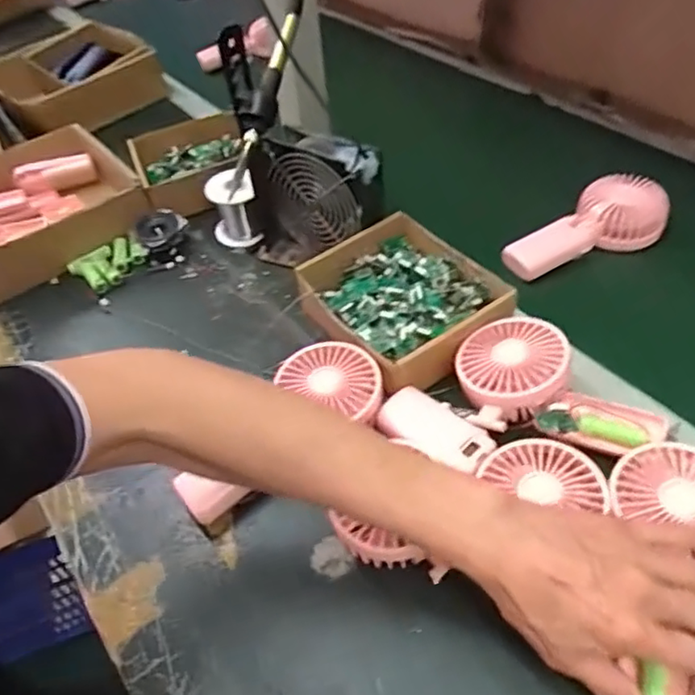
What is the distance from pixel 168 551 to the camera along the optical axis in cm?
46.3

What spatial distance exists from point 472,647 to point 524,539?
0.11 metres

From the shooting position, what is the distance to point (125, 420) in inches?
13.11

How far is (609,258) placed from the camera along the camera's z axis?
0.63 meters

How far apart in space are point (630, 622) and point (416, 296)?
12.45 inches

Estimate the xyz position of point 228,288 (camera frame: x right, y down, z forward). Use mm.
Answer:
(-125, -62, 647)

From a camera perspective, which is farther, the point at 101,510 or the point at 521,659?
the point at 101,510

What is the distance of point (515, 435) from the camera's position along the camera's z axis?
1.518ft

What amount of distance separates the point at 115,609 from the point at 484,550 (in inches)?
10.51

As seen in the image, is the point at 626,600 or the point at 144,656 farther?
the point at 144,656

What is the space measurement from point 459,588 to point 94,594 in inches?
10.29

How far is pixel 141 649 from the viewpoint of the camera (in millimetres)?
416

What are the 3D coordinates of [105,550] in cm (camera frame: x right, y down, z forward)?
(-18.4, 15.4, 46.7)

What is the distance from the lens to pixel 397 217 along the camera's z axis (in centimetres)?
61.4

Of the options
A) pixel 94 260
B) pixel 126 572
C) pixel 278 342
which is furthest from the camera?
pixel 94 260

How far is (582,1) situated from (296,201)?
50.0cm

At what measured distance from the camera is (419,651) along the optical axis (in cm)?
41.5

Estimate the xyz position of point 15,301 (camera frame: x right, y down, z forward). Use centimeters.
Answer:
(-35.6, -4.9, 66.0)

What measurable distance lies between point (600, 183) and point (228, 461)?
52.4 cm

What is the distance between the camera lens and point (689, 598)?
0.36m

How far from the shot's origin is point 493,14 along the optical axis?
87.0cm

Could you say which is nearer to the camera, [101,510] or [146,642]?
[146,642]

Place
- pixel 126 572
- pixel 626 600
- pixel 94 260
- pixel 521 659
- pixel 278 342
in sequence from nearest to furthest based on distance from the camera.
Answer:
1. pixel 626 600
2. pixel 521 659
3. pixel 126 572
4. pixel 278 342
5. pixel 94 260
